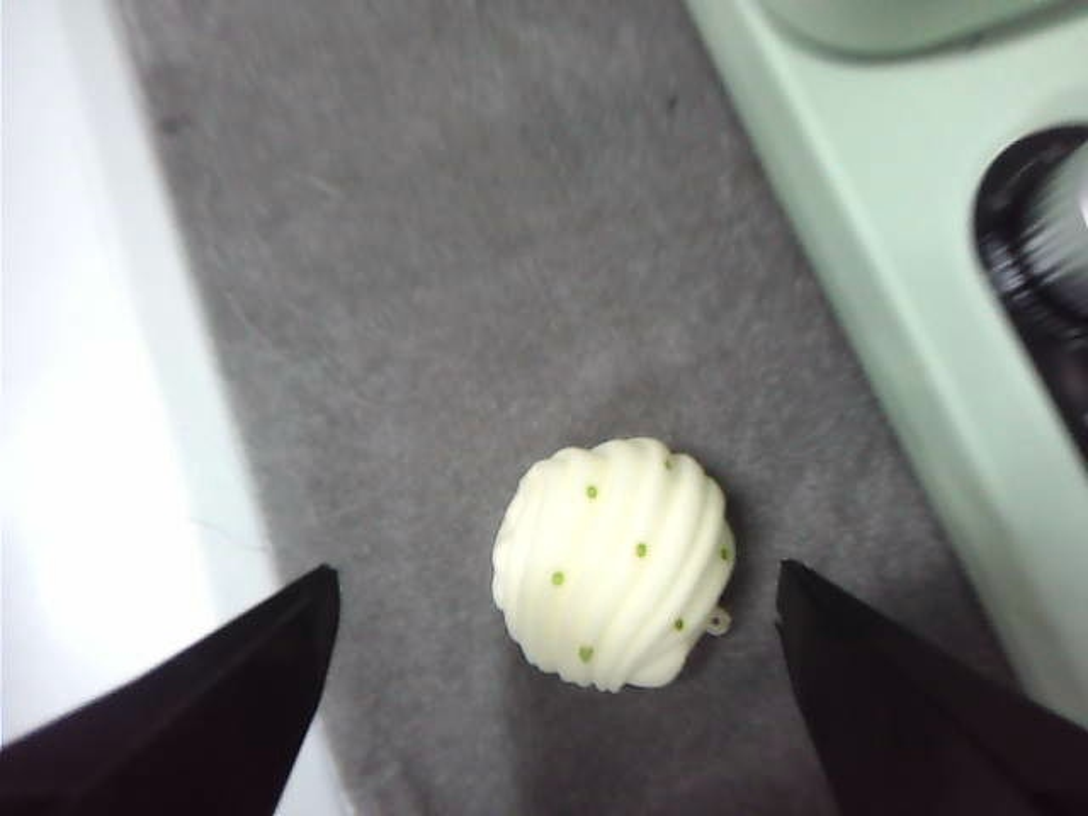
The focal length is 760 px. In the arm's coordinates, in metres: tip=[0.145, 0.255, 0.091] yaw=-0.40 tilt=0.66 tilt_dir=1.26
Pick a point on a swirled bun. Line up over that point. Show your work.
Swirled bun: at (616, 563)
Going straight down, the gripper lands at: (572, 598)
Gap right in the image ≈ 0.009 m
Gap up in the image ≈ 0.007 m
Image right, in the arm's axes = (cos(yaw), sin(yaw)) = (cos(-0.40), sin(-0.40)) = (0.921, -0.389)
Image up, in the arm's axes = (-sin(yaw), cos(yaw)) = (0.389, 0.921)
Move = gap right × image right + gap up × image up = 0.009 × (0.921, -0.389) + 0.007 × (0.389, 0.921) = (0.011, 0.003) m
Target = tip + move = (0.145, 0.255) + (0.011, 0.003) = (0.156, 0.258) m
Distance to move = √(0.011² + 0.003²) = 0.011 m
Lined up already (within 0.02 m)? 0.011 < 0.02, so yes
